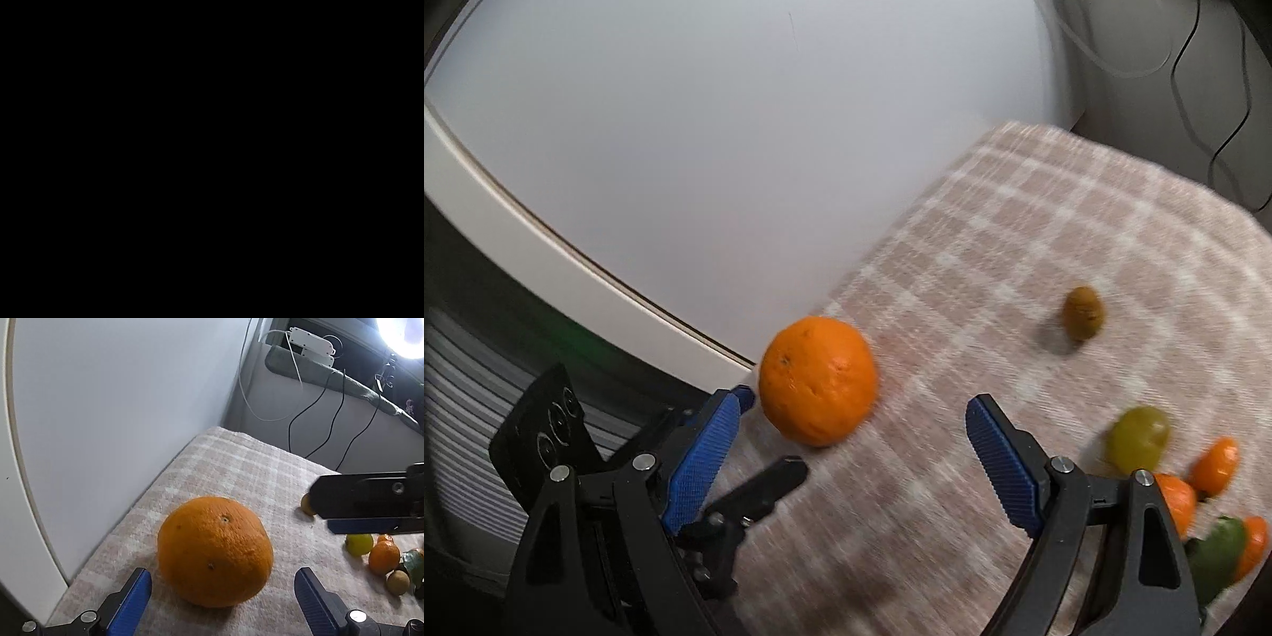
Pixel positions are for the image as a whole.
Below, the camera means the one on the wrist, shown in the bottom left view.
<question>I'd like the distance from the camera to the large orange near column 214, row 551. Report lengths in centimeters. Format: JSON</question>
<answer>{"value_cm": 11.7}</answer>
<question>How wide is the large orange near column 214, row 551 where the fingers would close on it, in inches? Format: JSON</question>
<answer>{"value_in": 2.7}</answer>
